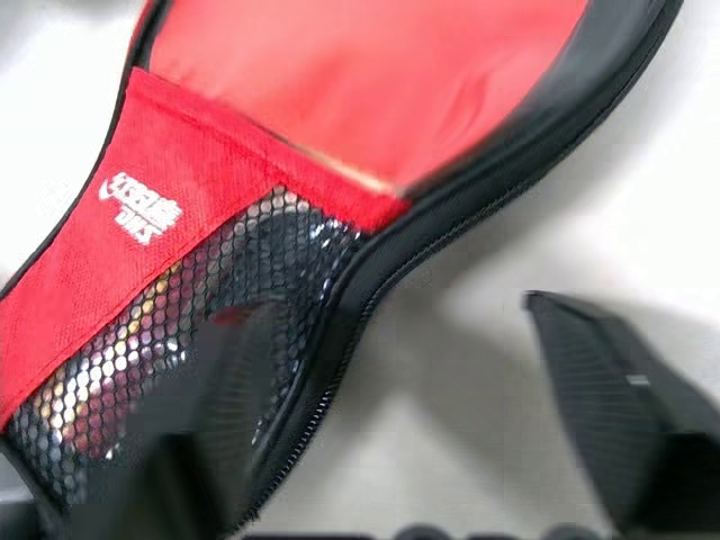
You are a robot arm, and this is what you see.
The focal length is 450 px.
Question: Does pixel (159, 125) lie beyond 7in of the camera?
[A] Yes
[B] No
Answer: [B]

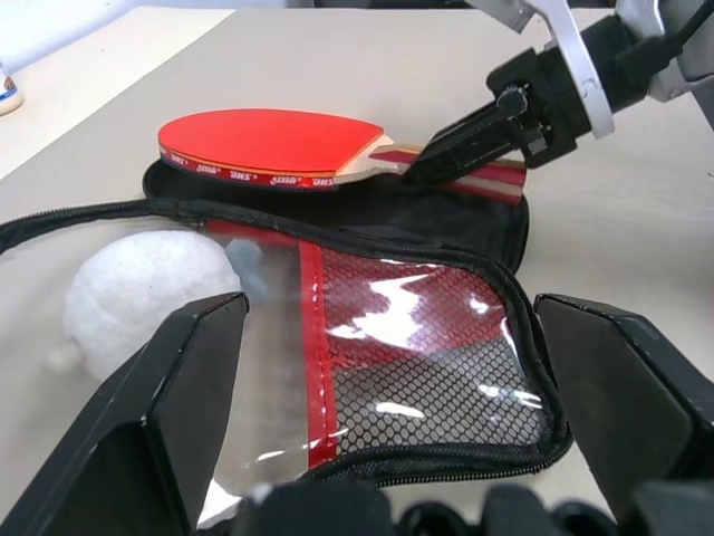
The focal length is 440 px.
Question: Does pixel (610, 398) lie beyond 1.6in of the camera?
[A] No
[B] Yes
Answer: [B]

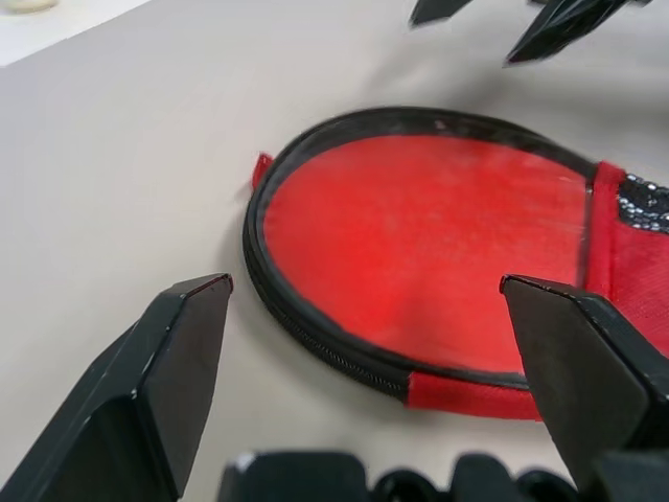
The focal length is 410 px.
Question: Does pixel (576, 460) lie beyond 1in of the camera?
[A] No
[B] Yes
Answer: [B]

